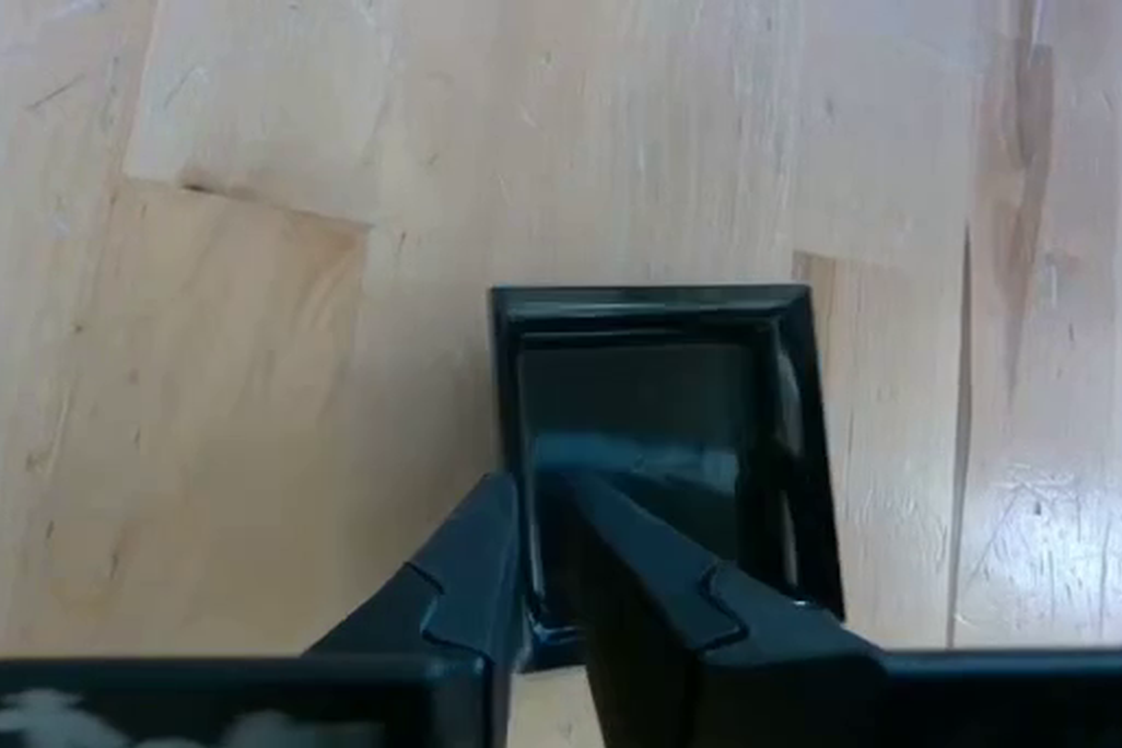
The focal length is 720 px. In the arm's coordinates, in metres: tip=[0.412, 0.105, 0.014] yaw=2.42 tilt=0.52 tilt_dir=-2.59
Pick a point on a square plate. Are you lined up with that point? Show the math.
Square plate: pixel (668, 427)
Going straight down, the gripper lands at: (525, 505)
Gap right in the image ≈ 0.024 m
Gap up in the image ≈ 0.014 m
Image right, in the arm's axes = (cos(yaw), sin(yaw)) = (cos(2.42), sin(2.42)) = (-0.751, 0.661)
Image up, in the arm's axes = (-sin(yaw), cos(yaw)) = (-0.661, -0.751)
Move = gap right × image right + gap up × image up = 0.024 × (-0.751, 0.661) + 0.014 × (-0.661, -0.751) = (-0.027, 0.005) m
New position = tip + move = (0.412, 0.105) + (-0.027, 0.005) = (0.385, 0.110) m
Distance to move = √((-0.027)² + 0.005²) = 0.027 m
Lined up (within 0.02 m)? 0.027 ≥ 0.02, so no
